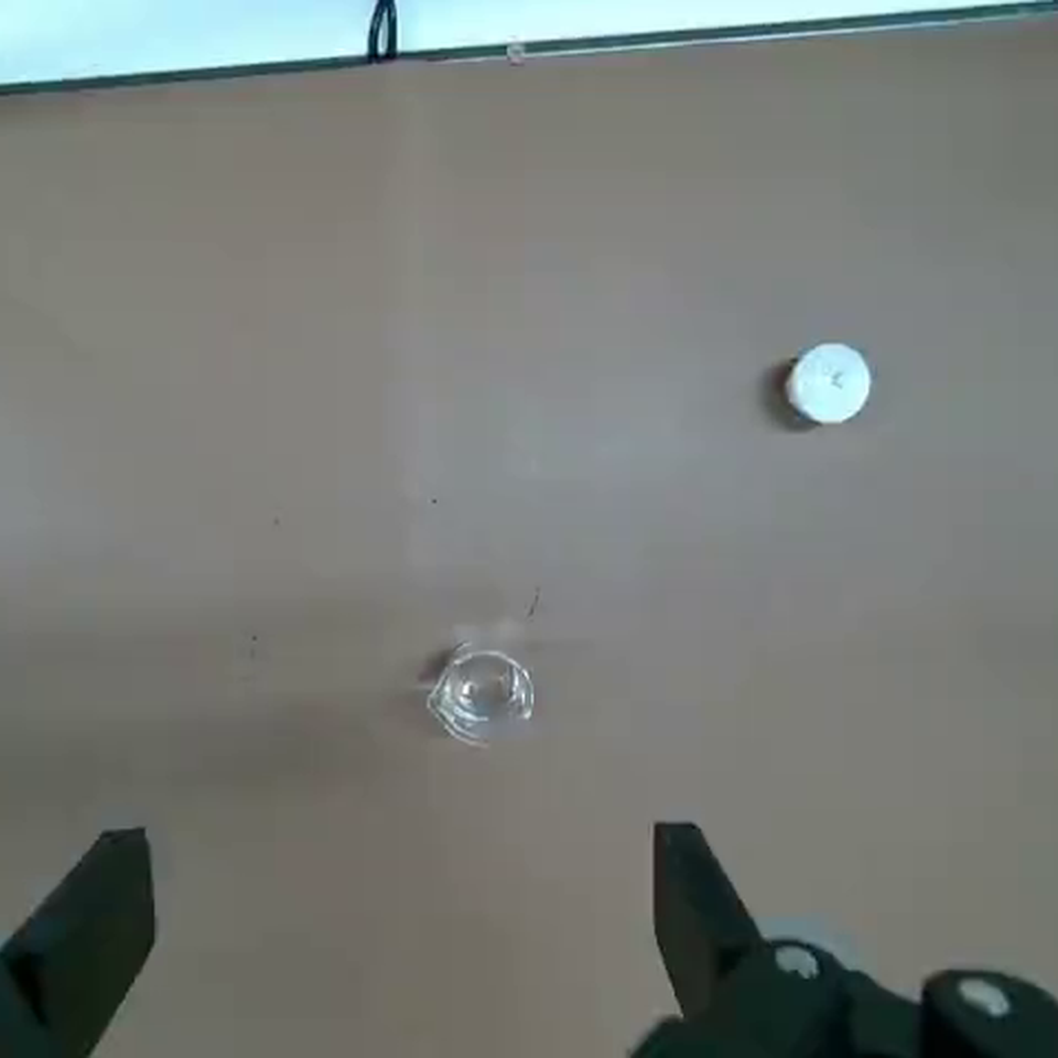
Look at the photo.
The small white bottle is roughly 5.8 cm across.
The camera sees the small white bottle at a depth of 55.6 cm.
